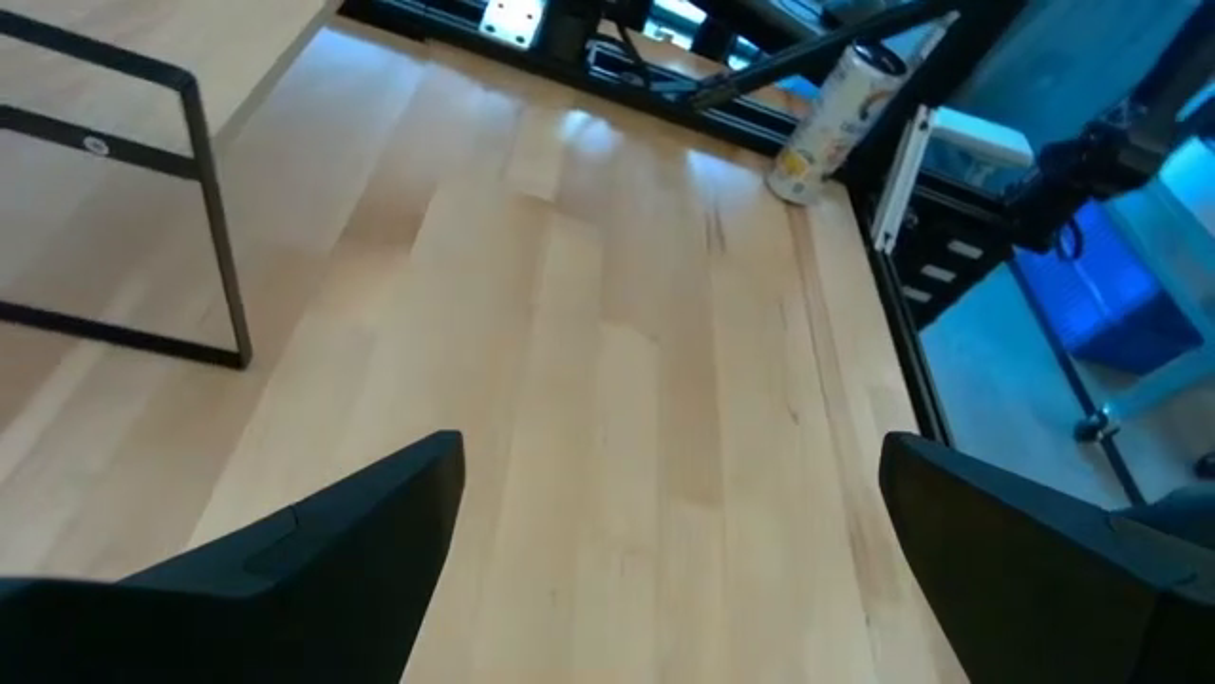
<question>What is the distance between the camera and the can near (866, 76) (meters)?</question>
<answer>around 0.533 meters</answer>
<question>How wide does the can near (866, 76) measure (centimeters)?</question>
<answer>around 5.2 centimeters</answer>
